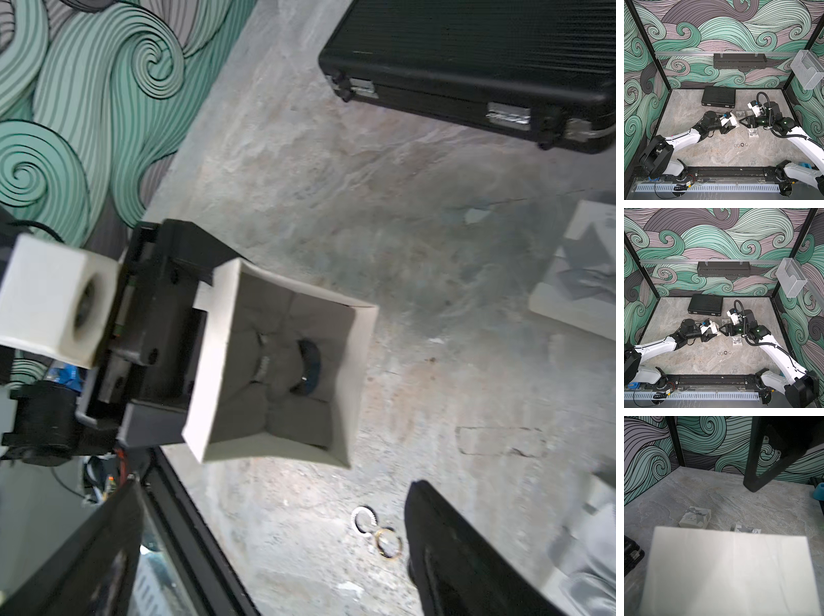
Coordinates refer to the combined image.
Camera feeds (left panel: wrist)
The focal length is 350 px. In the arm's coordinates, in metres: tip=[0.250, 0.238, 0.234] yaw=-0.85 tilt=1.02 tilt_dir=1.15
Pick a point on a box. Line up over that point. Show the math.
Box: pixel (215, 373)
Where the gripper would land: (437, 484)
Error right in the image ≈ -0.038 m
Error up in the image ≈ 0.041 m
Image right, in the arm's axes = (cos(yaw), sin(yaw)) = (cos(-0.85), sin(-0.85)) = (0.660, -0.751)
Image up, in the arm's axes = (-sin(yaw), cos(yaw)) = (0.751, 0.660)
Move = error right × image right + error up × image up = -0.038 × (0.660, -0.751) + 0.041 × (0.751, 0.660) = (0.006, 0.056) m
New position = tip + move = (0.250, 0.238) + (0.006, 0.056) = (0.256, 0.294) m
Length of the move = √(0.006² + 0.056²) = 0.056 m
Already lined up (within 0.02 m)? 0.056 ≥ 0.02, so no
